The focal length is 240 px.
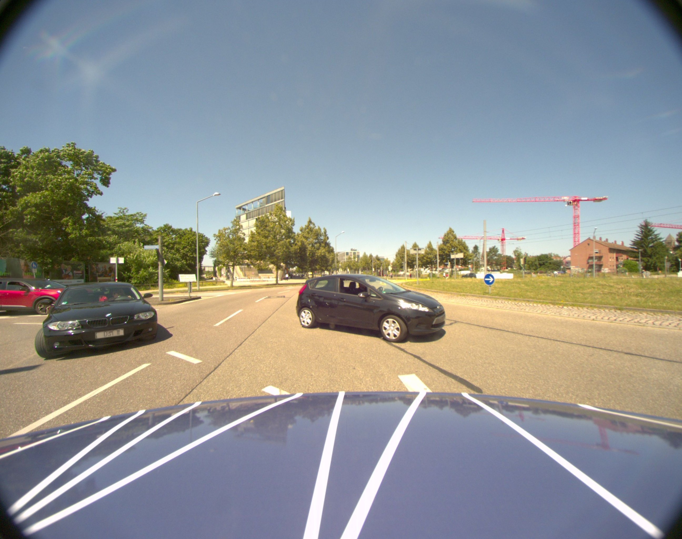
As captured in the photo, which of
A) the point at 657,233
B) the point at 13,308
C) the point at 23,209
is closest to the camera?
the point at 13,308

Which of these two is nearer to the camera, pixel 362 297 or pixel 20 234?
pixel 362 297

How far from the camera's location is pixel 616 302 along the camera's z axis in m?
8.28

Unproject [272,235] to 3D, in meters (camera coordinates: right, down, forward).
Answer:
(-10.75, -5.58, 36.65)

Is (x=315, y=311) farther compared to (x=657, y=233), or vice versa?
(x=657, y=233)

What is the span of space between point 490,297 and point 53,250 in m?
39.7

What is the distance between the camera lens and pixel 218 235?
29.3m

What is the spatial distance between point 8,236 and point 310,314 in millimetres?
34996

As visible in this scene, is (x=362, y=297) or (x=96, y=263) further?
(x=96, y=263)

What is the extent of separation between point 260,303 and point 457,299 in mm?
10181

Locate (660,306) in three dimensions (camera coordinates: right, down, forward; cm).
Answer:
(979, 106, 737)

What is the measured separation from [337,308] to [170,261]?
62.9 meters

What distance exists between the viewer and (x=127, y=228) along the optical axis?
4310cm

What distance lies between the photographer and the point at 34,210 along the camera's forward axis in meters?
21.6

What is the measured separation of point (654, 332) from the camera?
5660 millimetres

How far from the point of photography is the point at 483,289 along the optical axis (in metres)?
14.8

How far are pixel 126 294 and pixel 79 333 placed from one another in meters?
2.07

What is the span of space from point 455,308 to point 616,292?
8.73 metres

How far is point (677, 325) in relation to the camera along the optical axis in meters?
5.96

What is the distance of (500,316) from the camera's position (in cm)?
790

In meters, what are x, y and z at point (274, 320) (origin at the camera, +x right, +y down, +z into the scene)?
(-2.39, 1.68, 8.39)

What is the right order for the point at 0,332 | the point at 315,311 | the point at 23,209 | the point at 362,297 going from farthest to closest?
the point at 23,209 → the point at 0,332 → the point at 362,297 → the point at 315,311

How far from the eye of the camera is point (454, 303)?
1090cm
